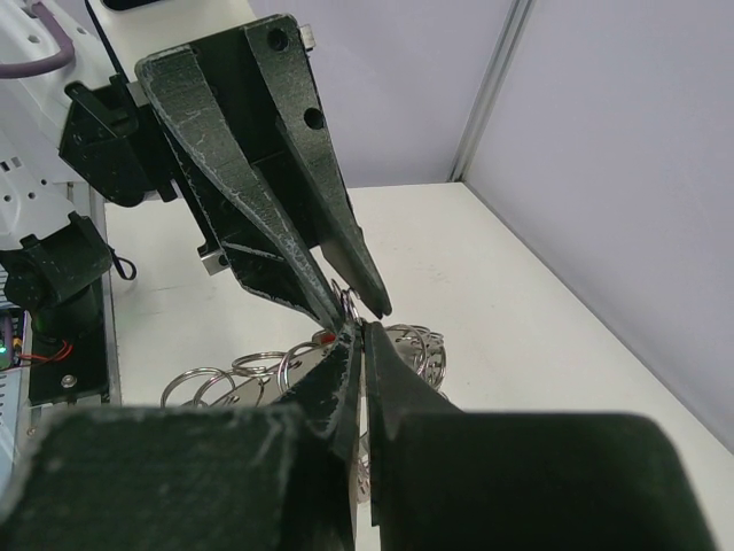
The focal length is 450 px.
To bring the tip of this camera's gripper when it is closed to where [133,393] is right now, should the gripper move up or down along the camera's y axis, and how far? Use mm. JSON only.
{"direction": "down", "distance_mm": 105}

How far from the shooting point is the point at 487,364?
61.2 centimetres

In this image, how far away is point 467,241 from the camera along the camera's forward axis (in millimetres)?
825

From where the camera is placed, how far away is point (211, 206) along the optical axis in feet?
0.626

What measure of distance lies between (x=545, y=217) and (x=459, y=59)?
344 mm

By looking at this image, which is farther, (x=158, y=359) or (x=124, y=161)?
(x=158, y=359)

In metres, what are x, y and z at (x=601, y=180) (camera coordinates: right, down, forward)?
(0.380, -0.160, 0.724)

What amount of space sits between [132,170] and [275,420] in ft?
0.961

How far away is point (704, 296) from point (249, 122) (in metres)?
0.675

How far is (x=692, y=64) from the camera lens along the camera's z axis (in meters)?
0.587

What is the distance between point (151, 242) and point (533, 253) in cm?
66.8

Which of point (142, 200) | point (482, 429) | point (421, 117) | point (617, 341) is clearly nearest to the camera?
point (482, 429)

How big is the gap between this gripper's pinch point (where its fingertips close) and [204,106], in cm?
10.3

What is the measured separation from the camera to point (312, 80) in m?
0.176

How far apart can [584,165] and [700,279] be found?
0.830 ft

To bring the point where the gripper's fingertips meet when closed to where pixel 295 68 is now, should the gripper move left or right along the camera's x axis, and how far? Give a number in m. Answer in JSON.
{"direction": "left", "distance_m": 0.027}

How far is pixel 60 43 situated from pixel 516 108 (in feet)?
2.553

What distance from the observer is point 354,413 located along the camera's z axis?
2.99 inches

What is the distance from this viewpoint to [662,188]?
2.102ft

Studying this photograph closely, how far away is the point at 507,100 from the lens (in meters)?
0.880

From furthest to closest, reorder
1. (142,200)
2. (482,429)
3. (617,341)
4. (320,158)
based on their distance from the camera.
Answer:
(617,341) > (142,200) > (320,158) > (482,429)

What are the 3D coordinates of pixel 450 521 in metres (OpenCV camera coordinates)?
(0.005, 0.016, 0.030)

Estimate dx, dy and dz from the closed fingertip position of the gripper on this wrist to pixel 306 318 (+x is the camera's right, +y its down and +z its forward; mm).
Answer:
(-82, 36, 456)

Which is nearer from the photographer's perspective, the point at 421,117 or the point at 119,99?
the point at 119,99

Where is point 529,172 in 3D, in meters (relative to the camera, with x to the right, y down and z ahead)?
(0.308, -0.203, 0.854)

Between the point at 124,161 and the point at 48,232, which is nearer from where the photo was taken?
the point at 124,161

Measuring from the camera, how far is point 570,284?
0.797 metres
